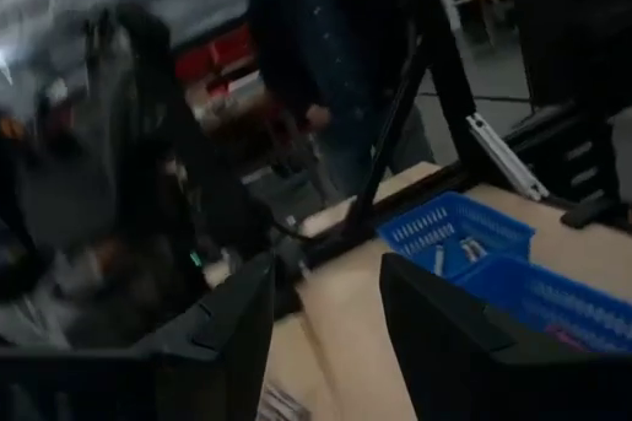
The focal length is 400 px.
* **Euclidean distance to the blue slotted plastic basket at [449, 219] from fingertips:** 0.445 meters
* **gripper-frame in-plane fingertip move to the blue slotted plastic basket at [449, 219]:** right: 0.187 meters, down: 0.139 meters
